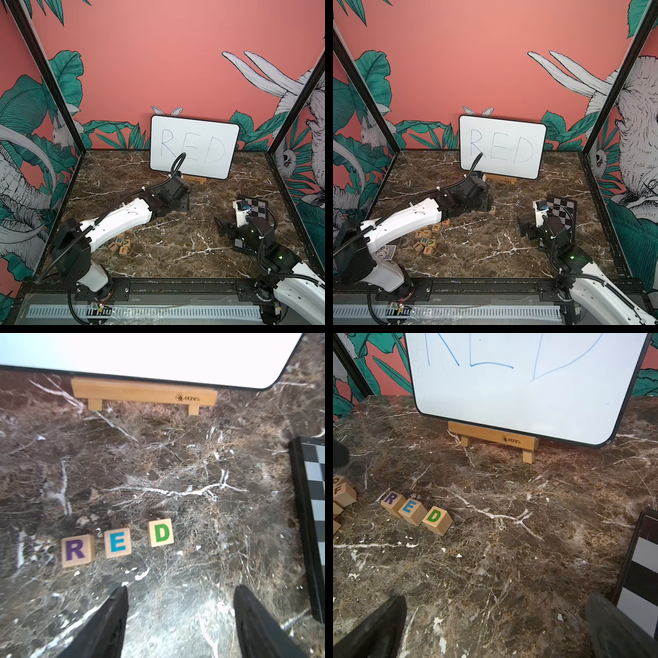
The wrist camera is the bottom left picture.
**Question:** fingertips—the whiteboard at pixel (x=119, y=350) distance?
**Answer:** 249 millimeters

